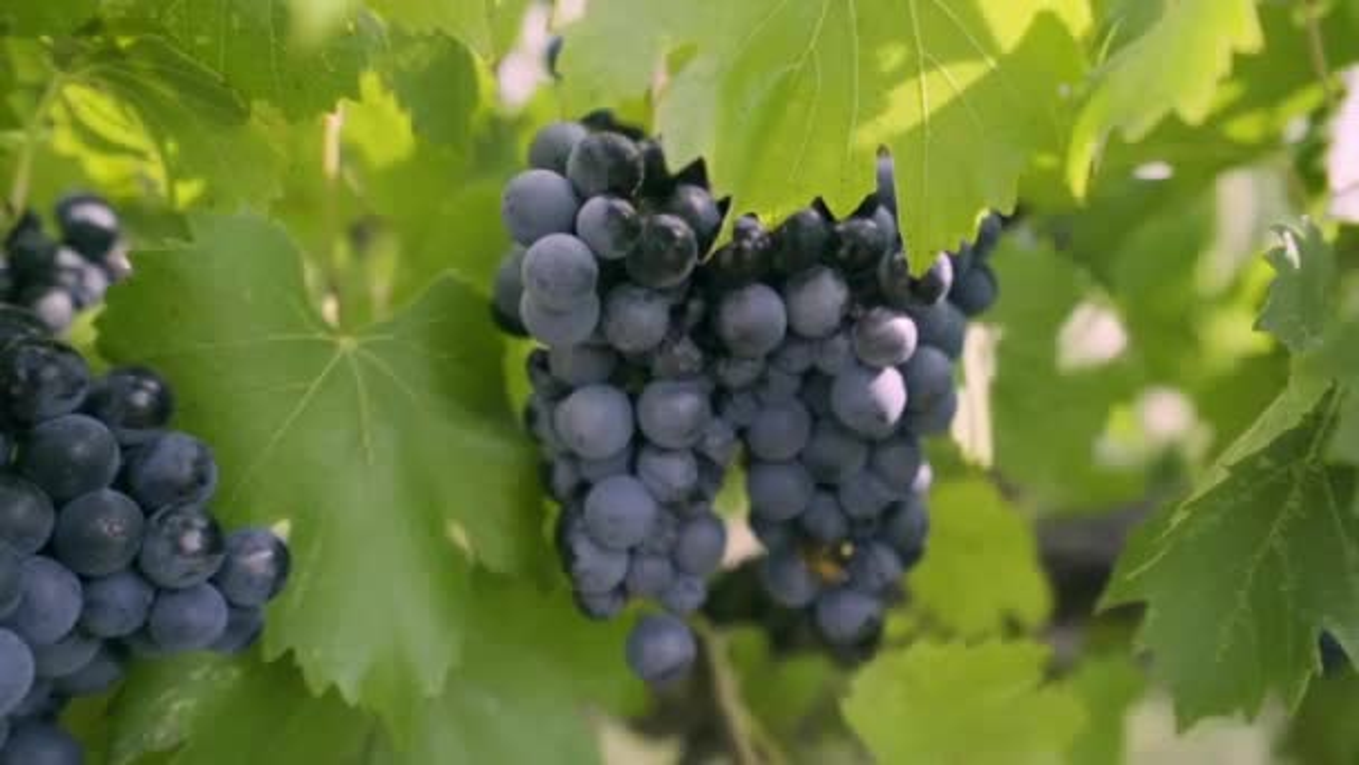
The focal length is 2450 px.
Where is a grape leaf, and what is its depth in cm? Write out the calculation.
Pixel: (340, 448)
Edges: (193, 224), (461, 640)
Apparent size = sqrt((461 - 193)**2 + (640 - 224)**2) = 495 px
Real size ~ 10.9 cm
Distance from the camera = focal length * real size / apparent size = 2450 * 10.9 / 495 = 53.9 cm
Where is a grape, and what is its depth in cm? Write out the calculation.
Pixel: (97, 533)
Edges: (56, 558), (139, 508)
Apparent size = sqrt((139 - 56)**2 + (558 - 508)**2) = 97 px
Real size ~ 1.9 cm
Distance from the camera = focal length * real size / apparent size = 2450 * 1.9 / 97 = 48.0 cm
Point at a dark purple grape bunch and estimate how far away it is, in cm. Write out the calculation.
Pixel: (620, 372)
Edges: (588, 121), (660, 681)
Apparent size = sqrt((660 - 588)**2 + (681 - 121)**2) = 565 px
Real size ~ 12.1 cm
Distance from the camera = focal length * real size / apparent size = 2450 * 12.1 / 565 = 52.5 cm
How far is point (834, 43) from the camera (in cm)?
51.4
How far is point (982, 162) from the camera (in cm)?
52.2
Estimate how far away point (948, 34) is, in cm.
51.9
